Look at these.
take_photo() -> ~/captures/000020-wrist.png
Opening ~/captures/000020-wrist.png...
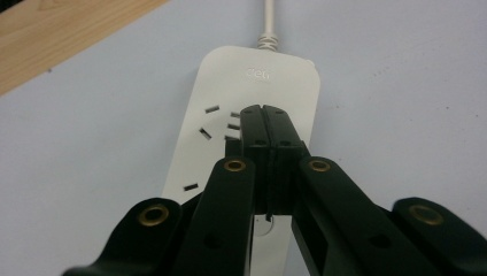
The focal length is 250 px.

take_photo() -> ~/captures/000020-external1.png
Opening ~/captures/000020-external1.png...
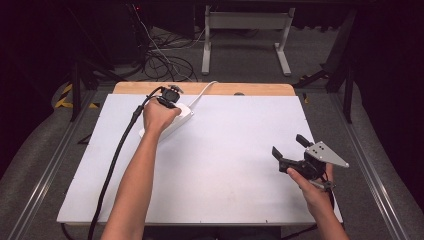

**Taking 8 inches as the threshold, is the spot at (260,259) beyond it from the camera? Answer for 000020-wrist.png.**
No.

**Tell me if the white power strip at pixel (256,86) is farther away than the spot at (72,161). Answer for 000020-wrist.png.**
No.

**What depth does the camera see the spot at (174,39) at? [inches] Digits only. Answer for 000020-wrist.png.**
7.3

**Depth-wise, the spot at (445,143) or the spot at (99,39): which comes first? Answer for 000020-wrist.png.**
spot at (445,143)

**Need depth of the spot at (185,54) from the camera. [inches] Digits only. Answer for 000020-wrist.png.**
7.1

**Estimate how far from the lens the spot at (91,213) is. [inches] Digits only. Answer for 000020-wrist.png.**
6.5

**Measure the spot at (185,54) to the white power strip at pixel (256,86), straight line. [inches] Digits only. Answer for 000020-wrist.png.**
2.9

